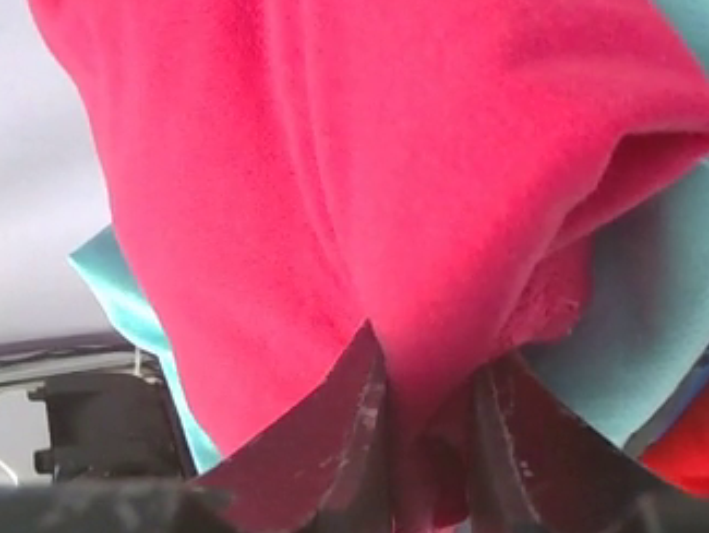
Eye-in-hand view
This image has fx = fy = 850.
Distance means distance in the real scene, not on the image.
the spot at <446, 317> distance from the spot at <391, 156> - 2.3 centimeters
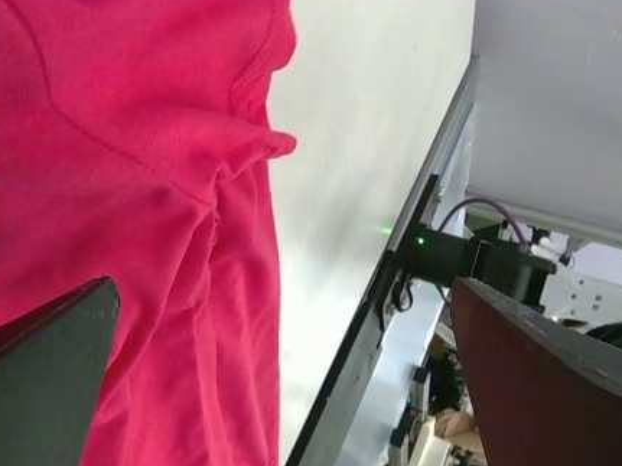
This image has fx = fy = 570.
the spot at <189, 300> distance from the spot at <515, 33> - 67.6 centimeters
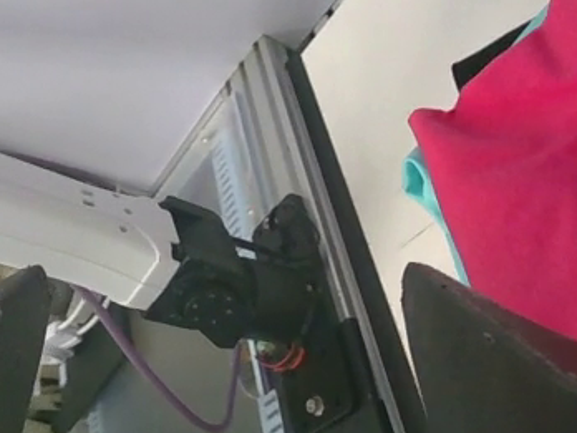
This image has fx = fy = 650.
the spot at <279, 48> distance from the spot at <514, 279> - 49.4 centimeters
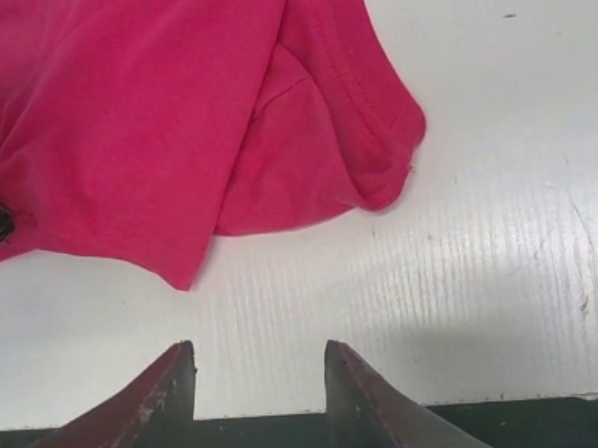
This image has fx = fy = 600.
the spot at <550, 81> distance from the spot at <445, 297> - 12.0 centimeters
